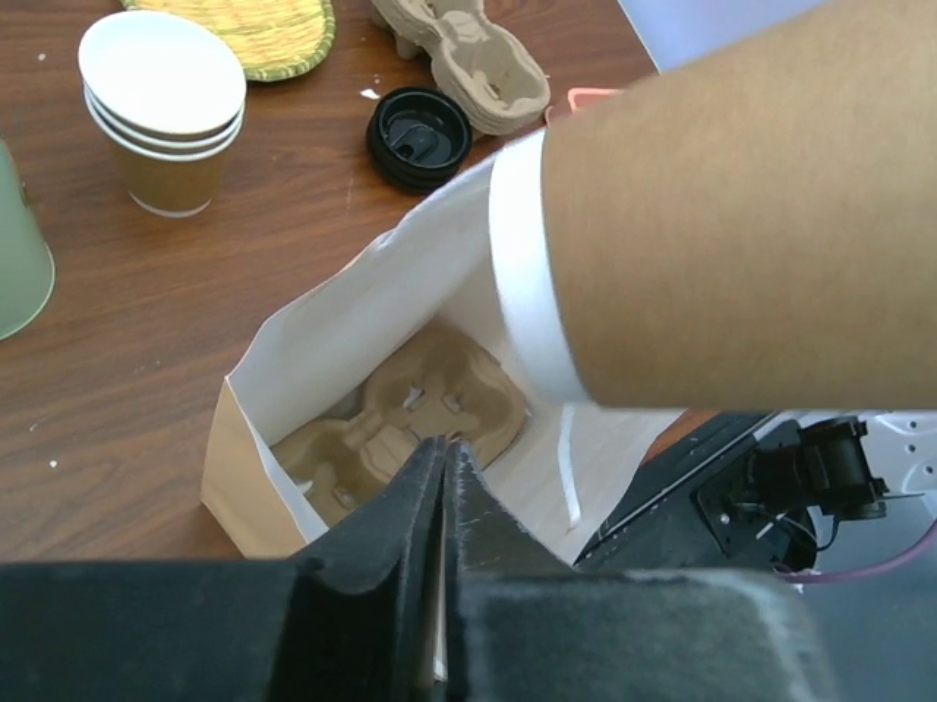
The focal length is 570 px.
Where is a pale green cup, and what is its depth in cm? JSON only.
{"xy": [27, 266], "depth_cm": 33.4}
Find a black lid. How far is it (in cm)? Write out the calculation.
Position in the image: (417, 127)
Opposite edges: (374, 112), (461, 164)
Apparent span = sqrt((461 - 374)^2 + (164 - 112)^2) = 101 px
Real span: about 8.6 cm
Distance from the camera = focal length * real span / apparent span = 570 * 8.6 / 101 = 48.5 cm
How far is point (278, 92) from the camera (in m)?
0.507
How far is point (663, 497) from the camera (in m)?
0.549
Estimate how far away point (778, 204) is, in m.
0.083
